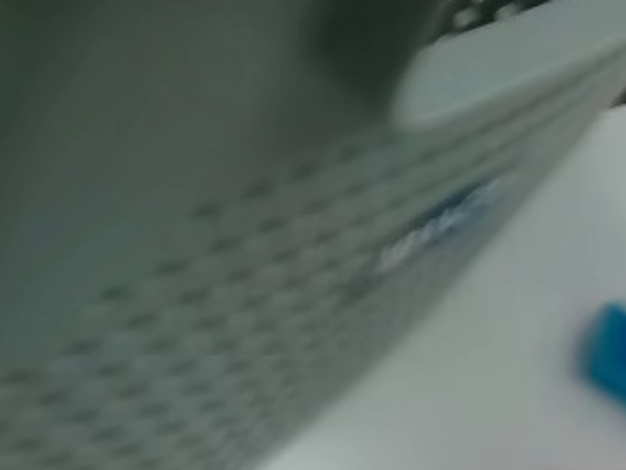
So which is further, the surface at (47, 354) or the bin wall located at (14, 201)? the surface at (47, 354)
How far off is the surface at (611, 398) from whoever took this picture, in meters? 0.415m
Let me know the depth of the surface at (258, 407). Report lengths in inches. 9.9in
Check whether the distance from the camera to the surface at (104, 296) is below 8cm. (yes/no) no
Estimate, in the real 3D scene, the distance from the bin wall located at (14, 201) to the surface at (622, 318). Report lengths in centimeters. 34.0cm
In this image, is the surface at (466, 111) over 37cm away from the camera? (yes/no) no
